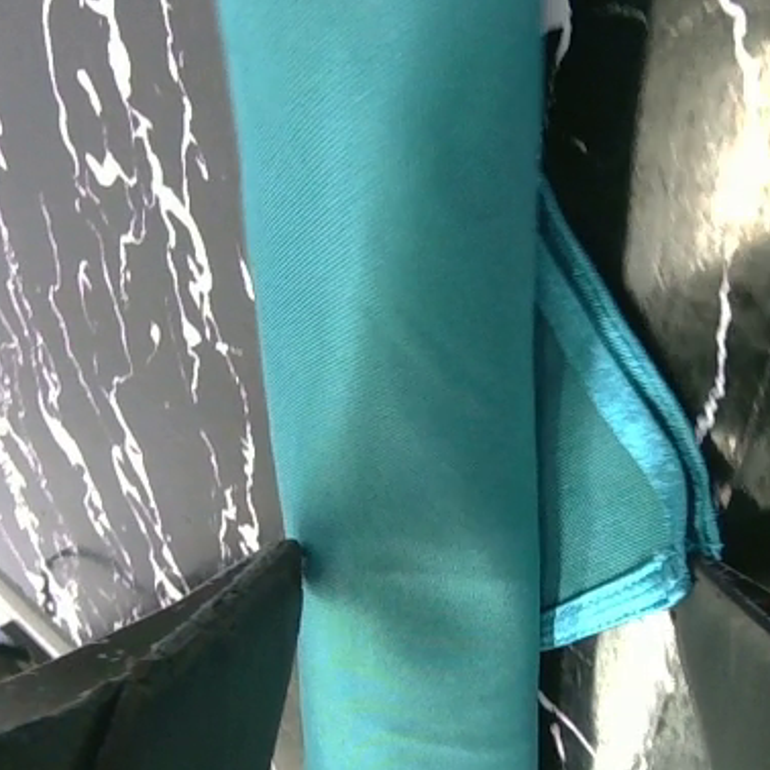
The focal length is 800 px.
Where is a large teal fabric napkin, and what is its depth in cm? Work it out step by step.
Location: (493, 487)
Edges: (274, 449), (675, 406)
Size in pixels = √((675 - 274)² + (449 - 406)²) = 403 px
Real size ≈ 7.6 cm
Depth = focal length × real size / size in pixels = 800 × 7.6 / 403 = 15.1 cm
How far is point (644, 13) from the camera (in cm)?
11.2
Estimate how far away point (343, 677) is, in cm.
16.8
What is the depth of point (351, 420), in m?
0.14
